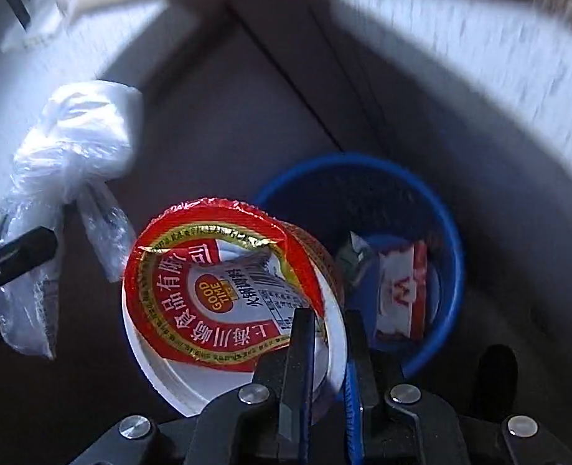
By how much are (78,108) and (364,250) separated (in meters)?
0.456

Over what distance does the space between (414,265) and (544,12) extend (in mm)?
455

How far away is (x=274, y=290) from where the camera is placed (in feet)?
0.439

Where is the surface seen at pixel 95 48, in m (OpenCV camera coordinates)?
(-0.124, -0.114, 0.202)

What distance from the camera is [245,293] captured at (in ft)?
0.455

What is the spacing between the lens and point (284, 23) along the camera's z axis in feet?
0.889

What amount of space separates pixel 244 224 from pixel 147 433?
0.067 m

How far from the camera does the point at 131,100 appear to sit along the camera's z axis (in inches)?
6.44

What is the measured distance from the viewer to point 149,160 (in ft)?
1.013

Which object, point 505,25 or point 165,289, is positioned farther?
point 165,289

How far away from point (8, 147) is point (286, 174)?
28.4 cm

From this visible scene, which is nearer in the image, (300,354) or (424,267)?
(300,354)

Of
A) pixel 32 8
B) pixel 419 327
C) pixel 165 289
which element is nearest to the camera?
pixel 165 289

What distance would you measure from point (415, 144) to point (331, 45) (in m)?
0.128

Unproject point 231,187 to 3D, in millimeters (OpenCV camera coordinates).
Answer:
(-59, -47, 404)

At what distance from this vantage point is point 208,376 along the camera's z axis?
136 mm

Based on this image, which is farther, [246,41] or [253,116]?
[253,116]

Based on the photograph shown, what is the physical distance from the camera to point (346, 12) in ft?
0.442

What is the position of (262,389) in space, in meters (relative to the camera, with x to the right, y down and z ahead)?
(-0.006, 0.035, 0.081)

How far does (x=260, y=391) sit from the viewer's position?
0.081 m

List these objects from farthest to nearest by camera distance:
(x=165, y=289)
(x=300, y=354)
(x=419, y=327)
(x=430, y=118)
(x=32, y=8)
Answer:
1. (x=419, y=327)
2. (x=32, y=8)
3. (x=430, y=118)
4. (x=165, y=289)
5. (x=300, y=354)

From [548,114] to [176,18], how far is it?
0.678ft

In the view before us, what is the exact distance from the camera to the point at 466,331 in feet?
2.420
